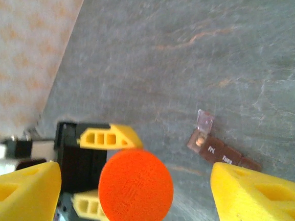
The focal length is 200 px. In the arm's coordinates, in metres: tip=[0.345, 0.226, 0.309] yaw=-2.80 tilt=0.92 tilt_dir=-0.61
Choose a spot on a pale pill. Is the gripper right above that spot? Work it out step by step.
Pale pill: at (200, 140)
Spot straight below the gripper: (243, 155)
Error right in the image ≈ -0.067 m
Error up in the image ≈ 0.024 m
Image right, in the arm's axes = (cos(yaw), sin(yaw)) = (cos(-2.80), sin(-2.80)) = (-0.942, -0.335)
Image up, in the arm's axes = (-sin(yaw), cos(yaw)) = (0.335, -0.942)
Move = error right × image right + error up × image up = -0.067 × (-0.942, -0.335) + 0.024 × (0.335, -0.942) = (0.071, 0.000) m
Target = tip + move = (0.345, 0.226) + (0.071, 0.000) = (0.416, 0.226) m
Length of the move = √(0.071² + 0.000²) = 0.071 m
Lined up (within 0.02 m)? 0.071 ≥ 0.02, so no
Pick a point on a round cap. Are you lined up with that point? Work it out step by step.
Round cap: at (136, 184)
Spot straight below the gripper: (243, 155)
Error right in the image ≈ -0.025 m
Error up in the image ≈ -0.012 m
Image right, in the arm's axes = (cos(yaw), sin(yaw)) = (cos(-2.80), sin(-2.80)) = (-0.942, -0.335)
Image up, in the arm's axes = (-sin(yaw), cos(yaw)) = (0.335, -0.942)
Move = error right × image right + error up × image up = -0.025 × (-0.942, -0.335) + (-0.012) × (0.335, -0.942) = (0.020, 0.020) m
Target = tip + move = (0.345, 0.226) + (0.020, 0.020) = (0.365, 0.246) m
Length of the move = √(0.020² + 0.020²) = 0.028 m
Lined up (within 0.02 m)? 0.028 ≥ 0.02, so no
